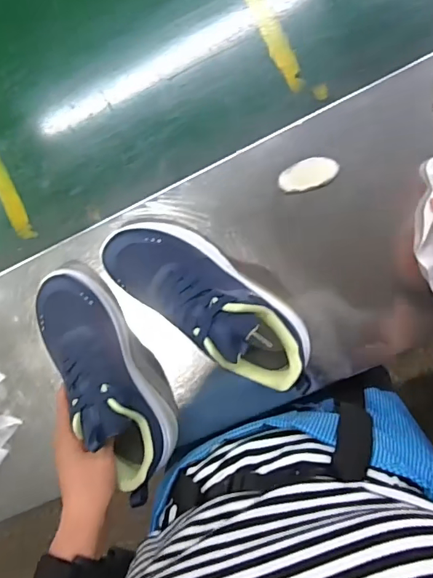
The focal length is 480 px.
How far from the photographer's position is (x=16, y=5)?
49.7cm

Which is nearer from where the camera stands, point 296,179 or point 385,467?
point 385,467

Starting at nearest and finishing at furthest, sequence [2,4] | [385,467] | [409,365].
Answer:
[385,467]
[2,4]
[409,365]

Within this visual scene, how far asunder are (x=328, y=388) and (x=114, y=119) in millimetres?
391

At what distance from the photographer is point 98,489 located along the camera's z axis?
42.1 cm

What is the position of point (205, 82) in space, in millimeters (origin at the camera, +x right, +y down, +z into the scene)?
(-14, -229, 524)

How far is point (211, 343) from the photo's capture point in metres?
0.435

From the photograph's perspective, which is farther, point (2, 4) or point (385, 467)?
point (2, 4)

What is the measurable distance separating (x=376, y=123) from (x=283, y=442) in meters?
0.335

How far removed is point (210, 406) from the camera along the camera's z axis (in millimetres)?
565

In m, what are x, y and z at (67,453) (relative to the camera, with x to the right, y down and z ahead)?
(-0.138, 0.150, 0.438)

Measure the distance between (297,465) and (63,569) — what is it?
0.205 m

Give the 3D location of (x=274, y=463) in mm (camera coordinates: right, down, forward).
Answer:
(46, 146, 424)

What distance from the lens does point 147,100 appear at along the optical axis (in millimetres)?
527

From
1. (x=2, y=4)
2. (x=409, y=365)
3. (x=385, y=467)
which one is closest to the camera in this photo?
(x=385, y=467)

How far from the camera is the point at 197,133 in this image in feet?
1.719

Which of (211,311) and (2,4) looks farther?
(2,4)

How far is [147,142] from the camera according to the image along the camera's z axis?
529mm

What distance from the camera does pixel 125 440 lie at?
20.04 inches

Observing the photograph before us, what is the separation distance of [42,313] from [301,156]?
31.7 centimetres

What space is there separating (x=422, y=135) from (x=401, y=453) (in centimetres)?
31.5

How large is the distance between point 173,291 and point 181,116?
20.5 cm

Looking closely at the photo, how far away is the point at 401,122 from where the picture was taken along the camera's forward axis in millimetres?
515
